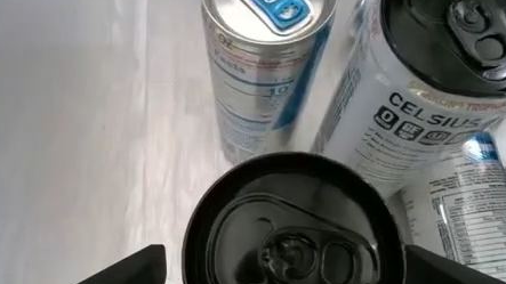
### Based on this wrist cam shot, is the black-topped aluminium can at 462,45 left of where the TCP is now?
no

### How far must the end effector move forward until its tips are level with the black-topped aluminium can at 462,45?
The black-topped aluminium can at 462,45: 1.9 centimeters.

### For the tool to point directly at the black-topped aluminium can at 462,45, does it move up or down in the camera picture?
Nudge it up.

